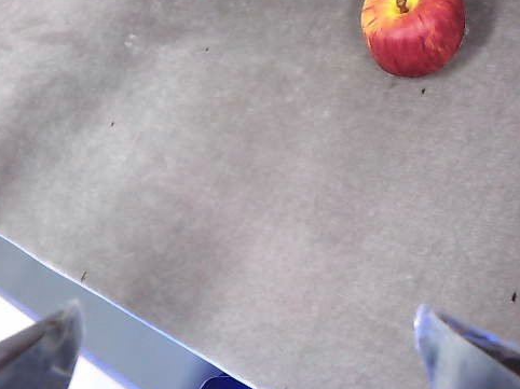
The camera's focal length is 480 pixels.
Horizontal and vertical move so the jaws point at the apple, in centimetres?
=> Slide 10.8 cm to the right and 8.8 cm up.
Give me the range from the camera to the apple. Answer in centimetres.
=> Around 32.8 cm.
